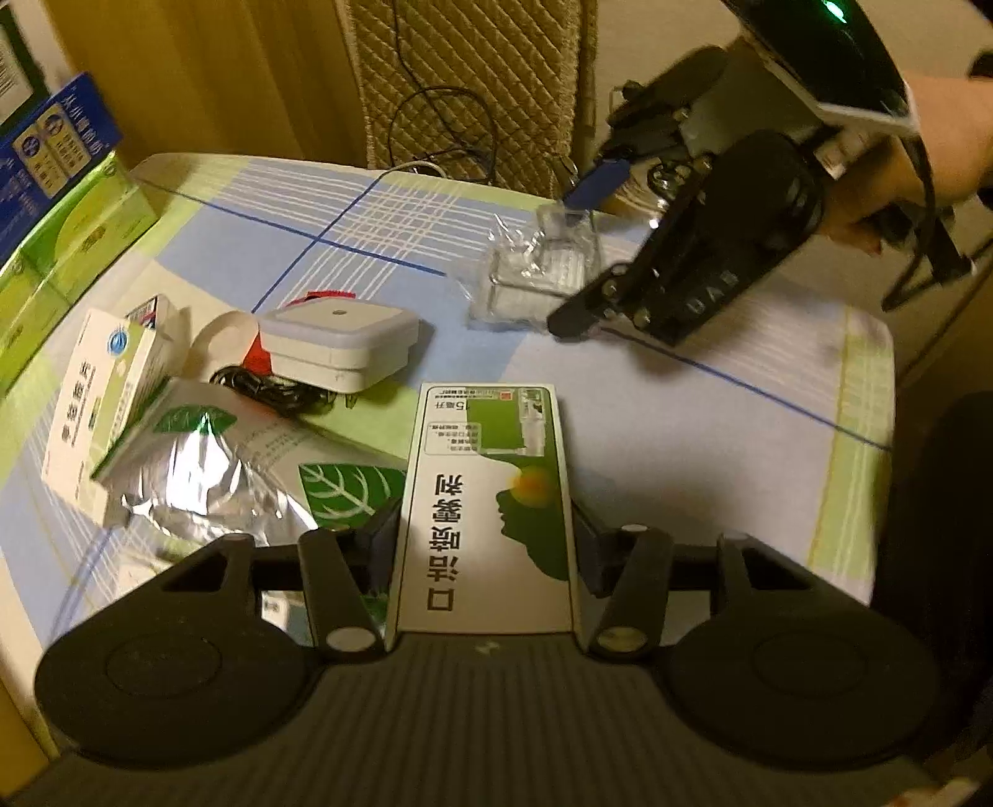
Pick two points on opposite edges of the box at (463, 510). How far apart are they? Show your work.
Physical span: about 5.1 cm
Opposite edges: (402, 515), (569, 502)
Span in pixels = sqrt((569 - 402)^2 + (515 - 502)^2) = 168 px
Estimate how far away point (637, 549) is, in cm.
8.9
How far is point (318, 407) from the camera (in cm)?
23.3
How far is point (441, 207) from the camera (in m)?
0.305
